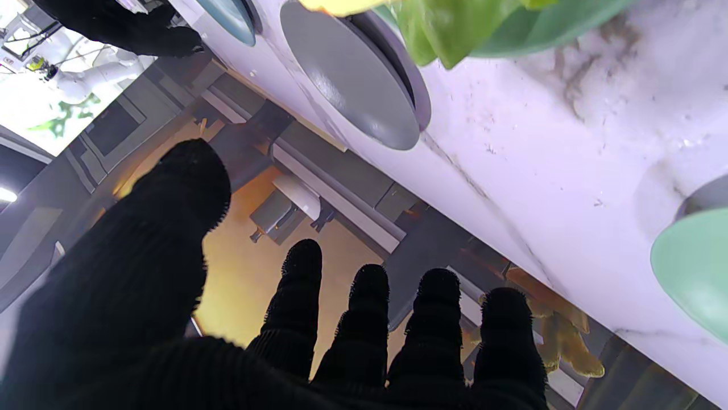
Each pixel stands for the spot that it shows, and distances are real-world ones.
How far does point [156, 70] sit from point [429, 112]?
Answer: ~113.6 cm
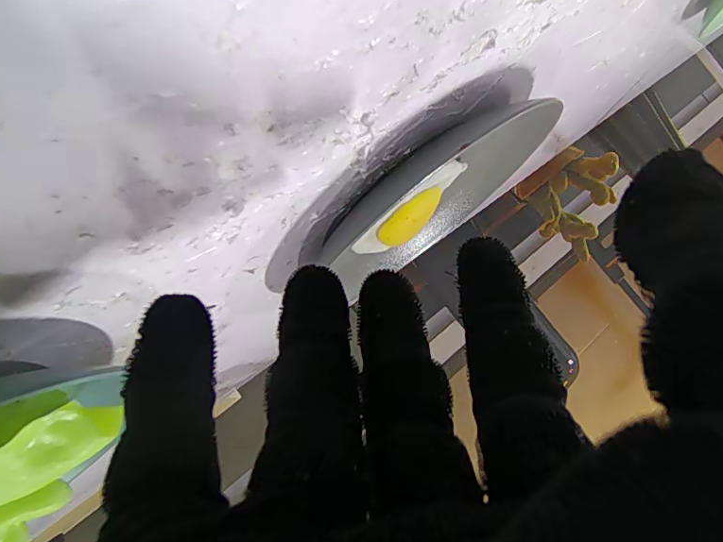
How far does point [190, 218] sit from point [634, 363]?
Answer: ~61.5 cm
